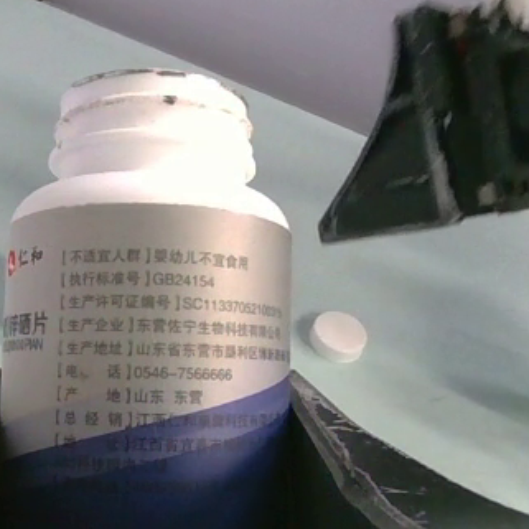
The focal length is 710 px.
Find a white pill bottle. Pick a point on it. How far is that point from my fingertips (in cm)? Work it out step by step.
Where the fingertips would meet: pixel (152, 390), depth ≈ 14.9 cm
White pill bottle: pixel (147, 282), depth ≈ 10.6 cm
Ahead = object depth − fingertip depth = 10.6 − 14.9 = -4.3 cm
Right of the fingertips ≈ 0.0 cm
Down from the fingertips ≈ -2.1 cm
Distance = √(ahead² + right² + down²) = √((-4.3)² + 0.0² + (-2.1)²) = 4.8 cm
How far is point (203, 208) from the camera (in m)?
0.108
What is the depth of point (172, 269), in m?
0.107
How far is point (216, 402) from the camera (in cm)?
10.7
